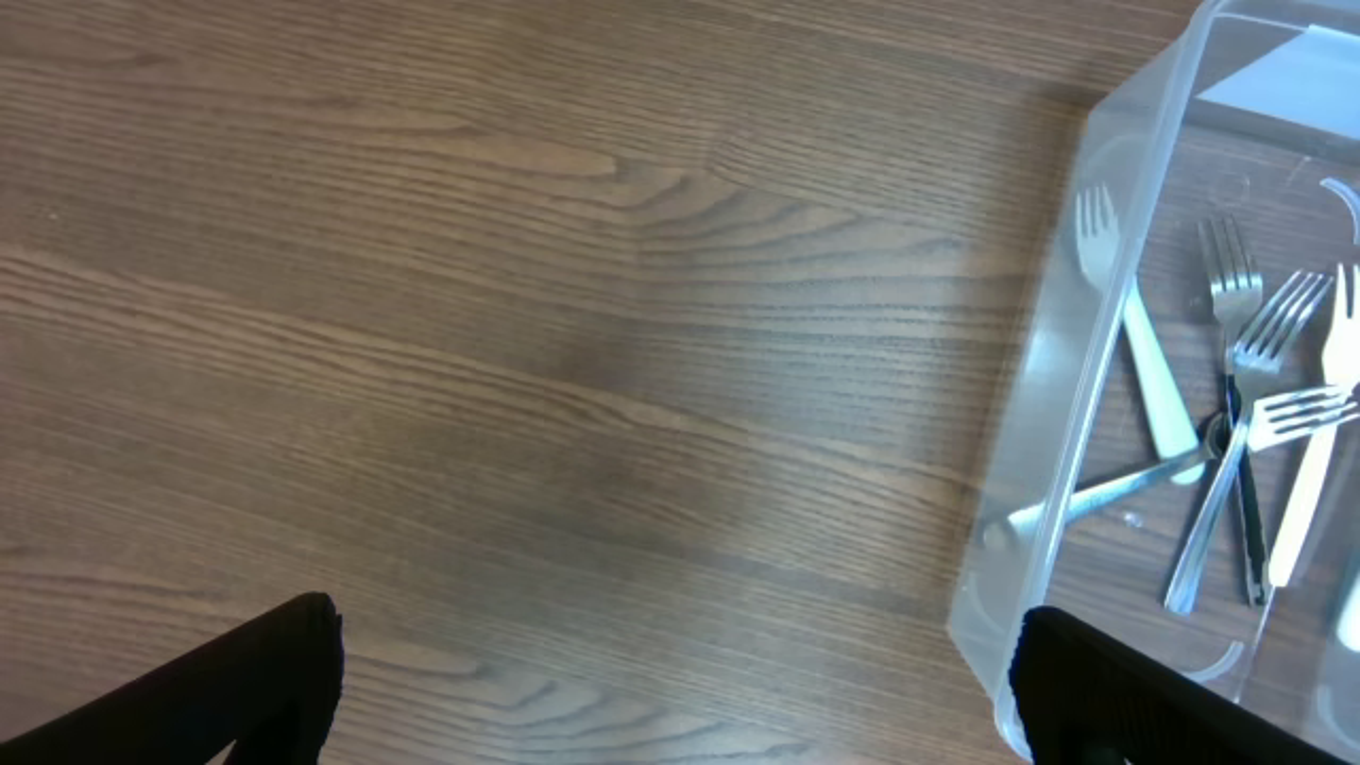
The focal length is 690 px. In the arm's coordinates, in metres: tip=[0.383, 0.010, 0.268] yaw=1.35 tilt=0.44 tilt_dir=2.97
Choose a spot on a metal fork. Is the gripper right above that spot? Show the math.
Metal fork: pixel (1267, 338)
Where the gripper would land: (689, 437)
Error right in the picture ≈ 0.304 m
Error up in the picture ≈ 0.057 m
Picture right, in the arm's axes = (cos(yaw), sin(yaw)) = (cos(1.35), sin(1.35)) = (0.219, 0.976)
Picture up, in the arm's axes = (-sin(yaw), cos(yaw)) = (-0.976, 0.219)
Move = error right × picture right + error up × picture up = 0.304 × (0.219, 0.976) + 0.057 × (-0.976, 0.219) = (0.011, 0.309) m
New position = tip + move = (0.383, 0.010) + (0.011, 0.309) = (0.394, 0.319) m
Distance to move = √(0.011² + 0.309²) = 0.309 m
Lined up (within 0.02 m)? 0.309 ≥ 0.02, so no
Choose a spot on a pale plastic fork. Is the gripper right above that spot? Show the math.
Pale plastic fork: pixel (1324, 438)
Where the gripper would land: (689, 437)
Error right in the picture ≈ 0.333 m
Error up in the picture ≈ 0.005 m
Picture right, in the arm's axes = (cos(yaw), sin(yaw)) = (cos(1.35), sin(1.35)) = (0.219, 0.976)
Picture up, in the arm's axes = (-sin(yaw), cos(yaw)) = (-0.976, 0.219)
Move = error right × picture right + error up × picture up = 0.333 × (0.219, 0.976) + 0.005 × (-0.976, 0.219) = (0.068, 0.326) m
New position = tip + move = (0.383, 0.010) + (0.068, 0.326) = (0.451, 0.336) m
Distance to move = √(0.068² + 0.326²) = 0.333 m
Lined up (within 0.02 m)? 0.333 ≥ 0.02, so no
